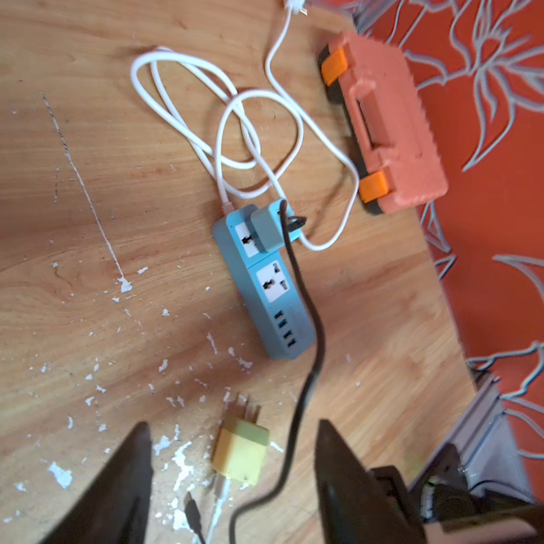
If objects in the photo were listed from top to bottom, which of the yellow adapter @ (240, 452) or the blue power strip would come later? The yellow adapter
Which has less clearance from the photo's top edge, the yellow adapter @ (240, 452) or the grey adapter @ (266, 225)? The grey adapter
